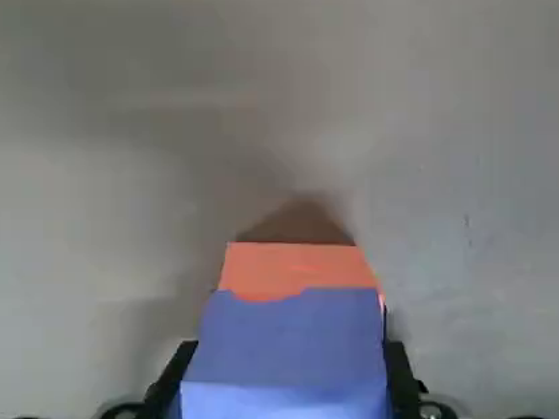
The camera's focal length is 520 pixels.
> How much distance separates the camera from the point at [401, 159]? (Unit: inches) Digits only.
9.4
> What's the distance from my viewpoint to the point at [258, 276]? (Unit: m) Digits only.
0.193
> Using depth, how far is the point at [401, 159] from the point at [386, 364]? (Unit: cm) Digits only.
12.7
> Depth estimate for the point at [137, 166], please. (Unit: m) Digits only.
0.242
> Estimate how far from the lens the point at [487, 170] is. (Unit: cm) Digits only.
24.0
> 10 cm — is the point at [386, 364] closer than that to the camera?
no
